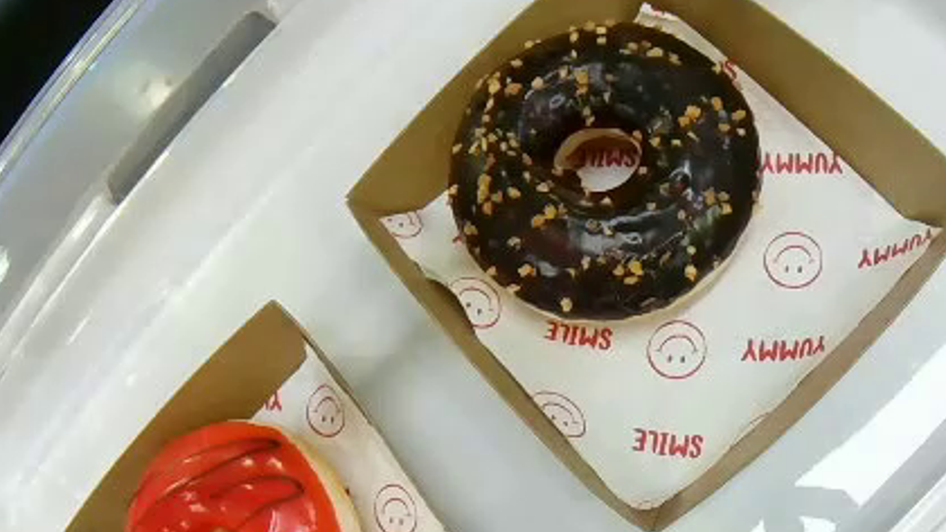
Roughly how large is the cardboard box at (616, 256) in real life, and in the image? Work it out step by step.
Real size: about 13.8 cm
Opposite edges: (492, 381), (822, 51)
Size in pixels = sqrt((822 - 492)^2 + (381 - 51)^2) = 467 px
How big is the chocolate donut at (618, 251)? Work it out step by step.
Real size: about 8.9 cm
Opposite edges: (451, 171), (757, 171)
Size in pixels = 757 - 451 = 306 px
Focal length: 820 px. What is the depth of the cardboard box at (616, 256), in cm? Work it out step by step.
Distance from the camera = focal length * real size / size in pixels = 820 * 13.8 / 467 = 24.2 cm
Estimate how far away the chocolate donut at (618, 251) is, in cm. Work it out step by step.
Distance from the camera = focal length * real size / size in pixels = 820 * 8.9 / 306 = 23.8 cm
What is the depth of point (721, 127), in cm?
22.2
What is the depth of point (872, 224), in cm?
23.3
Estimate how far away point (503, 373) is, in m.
0.238
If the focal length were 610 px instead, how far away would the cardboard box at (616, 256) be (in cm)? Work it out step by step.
Distance from the camera = focal length * real size / size in pixels = 610 * 13.8 / 467 = 18.0 cm
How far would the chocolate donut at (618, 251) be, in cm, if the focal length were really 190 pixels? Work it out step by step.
Distance from the camera = focal length * real size / size in pixels = 190 * 8.9 / 306 = 5.5 cm
